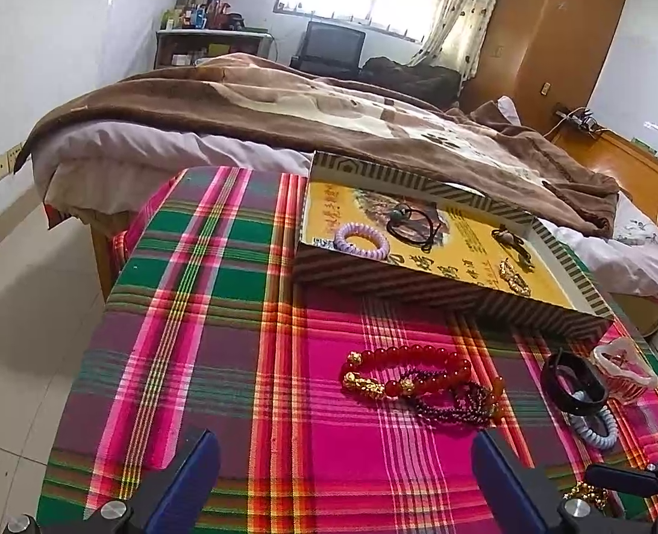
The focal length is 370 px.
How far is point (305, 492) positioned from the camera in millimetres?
148

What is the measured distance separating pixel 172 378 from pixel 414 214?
0.332 metres

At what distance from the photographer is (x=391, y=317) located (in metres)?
0.270

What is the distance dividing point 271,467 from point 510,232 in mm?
418

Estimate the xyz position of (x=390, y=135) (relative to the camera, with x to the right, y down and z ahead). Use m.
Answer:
(0.164, -0.370, 0.975)

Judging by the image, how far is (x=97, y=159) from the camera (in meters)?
0.568

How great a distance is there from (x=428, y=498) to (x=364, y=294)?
0.160m

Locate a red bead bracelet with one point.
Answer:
(407, 371)

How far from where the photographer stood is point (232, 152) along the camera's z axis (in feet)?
2.048

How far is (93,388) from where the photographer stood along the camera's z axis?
0.164 metres

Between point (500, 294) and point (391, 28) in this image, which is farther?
point (391, 28)

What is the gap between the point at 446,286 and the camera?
272 mm

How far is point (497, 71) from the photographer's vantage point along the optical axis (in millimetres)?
2058

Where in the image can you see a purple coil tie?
(361, 239)

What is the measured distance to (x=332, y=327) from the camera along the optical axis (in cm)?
24.7

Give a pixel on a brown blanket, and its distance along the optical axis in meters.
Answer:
(292, 115), 0.893 meters

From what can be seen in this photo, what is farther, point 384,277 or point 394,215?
point 394,215

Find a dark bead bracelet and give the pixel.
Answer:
[460,398]

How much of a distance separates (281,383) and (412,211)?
299 mm

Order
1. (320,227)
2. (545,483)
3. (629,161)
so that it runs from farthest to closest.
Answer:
(629,161), (320,227), (545,483)

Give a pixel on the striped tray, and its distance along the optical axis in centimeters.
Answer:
(449, 295), 27.8 centimeters

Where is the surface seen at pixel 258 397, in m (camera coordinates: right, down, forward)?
(-0.039, 0.069, 0.188)
